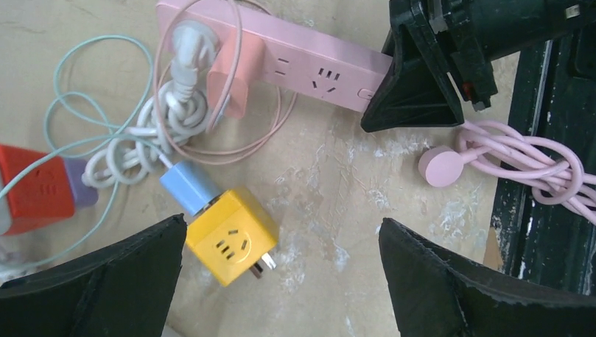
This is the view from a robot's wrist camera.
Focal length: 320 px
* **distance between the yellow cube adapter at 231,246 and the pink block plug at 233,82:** 12.8 cm.
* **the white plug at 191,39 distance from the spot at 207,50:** 1.2 cm.
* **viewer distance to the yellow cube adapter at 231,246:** 25.3 cm.
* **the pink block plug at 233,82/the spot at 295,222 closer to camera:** The pink block plug at 233,82.
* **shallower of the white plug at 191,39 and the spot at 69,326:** The spot at 69,326.
